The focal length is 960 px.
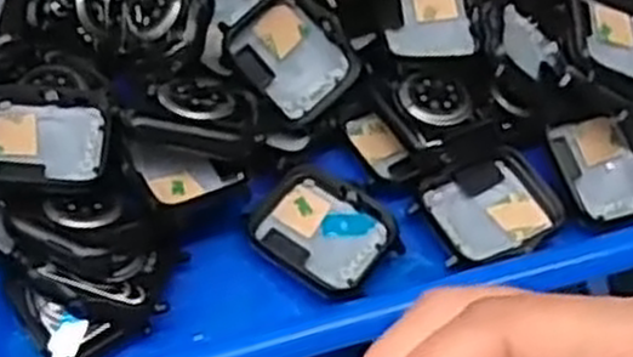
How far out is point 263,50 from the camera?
32.8 cm

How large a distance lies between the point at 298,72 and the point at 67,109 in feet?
0.266

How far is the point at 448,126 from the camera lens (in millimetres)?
324

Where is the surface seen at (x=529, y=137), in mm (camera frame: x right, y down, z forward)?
(73, -14, 338)

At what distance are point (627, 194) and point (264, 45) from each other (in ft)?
0.438

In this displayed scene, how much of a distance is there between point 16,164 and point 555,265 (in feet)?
0.574

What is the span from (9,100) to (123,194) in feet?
0.162

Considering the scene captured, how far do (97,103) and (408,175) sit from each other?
0.106 meters

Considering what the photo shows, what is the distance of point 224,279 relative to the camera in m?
0.303

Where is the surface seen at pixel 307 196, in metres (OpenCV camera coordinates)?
(-0.003, 0.006, 0.319)

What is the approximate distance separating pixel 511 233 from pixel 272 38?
4.08 inches

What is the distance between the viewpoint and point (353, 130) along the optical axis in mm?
338

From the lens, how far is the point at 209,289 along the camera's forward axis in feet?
0.986

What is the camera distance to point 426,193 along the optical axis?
32.4cm

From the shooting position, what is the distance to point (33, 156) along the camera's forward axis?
0.965 feet

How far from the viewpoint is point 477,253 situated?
0.315m

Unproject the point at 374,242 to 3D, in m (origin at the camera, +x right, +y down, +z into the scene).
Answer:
(0.018, 0.020, 0.310)

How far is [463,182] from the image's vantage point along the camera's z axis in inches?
13.00
